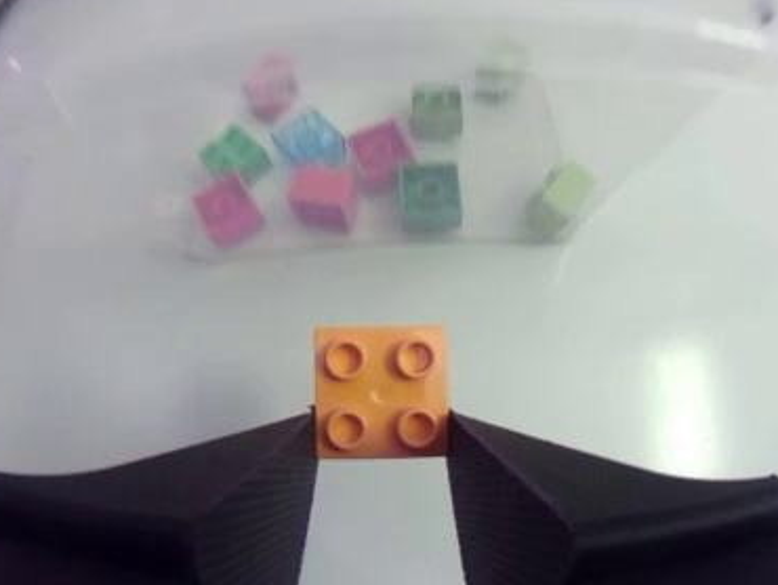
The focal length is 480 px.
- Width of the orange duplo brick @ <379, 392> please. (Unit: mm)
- 29 millimetres
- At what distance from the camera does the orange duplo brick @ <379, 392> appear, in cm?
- 10.3 centimetres
